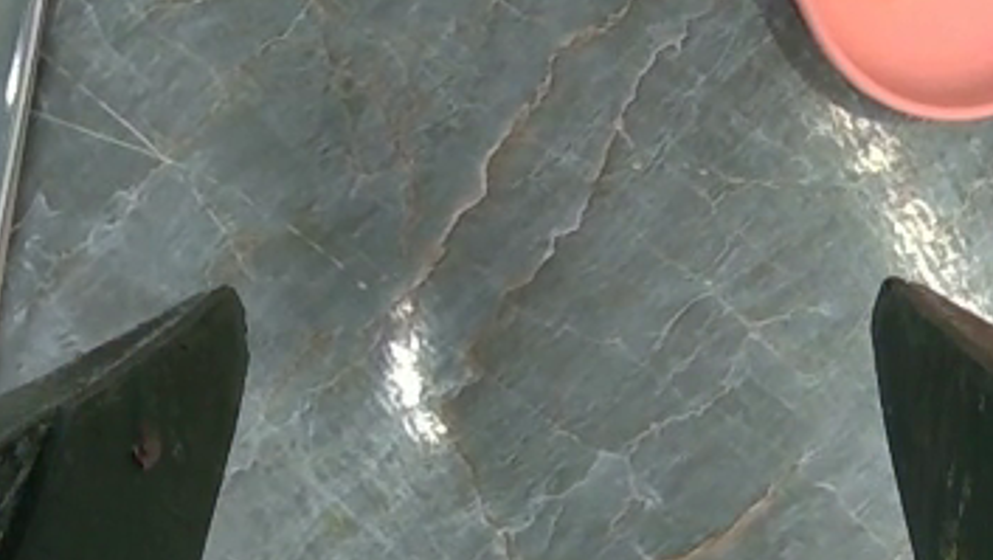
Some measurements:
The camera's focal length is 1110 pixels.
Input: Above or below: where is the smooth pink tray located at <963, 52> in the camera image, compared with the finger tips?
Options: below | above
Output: above
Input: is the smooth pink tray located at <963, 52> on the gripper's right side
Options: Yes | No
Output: Yes
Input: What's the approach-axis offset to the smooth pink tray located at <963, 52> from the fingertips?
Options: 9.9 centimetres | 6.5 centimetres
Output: 9.9 centimetres
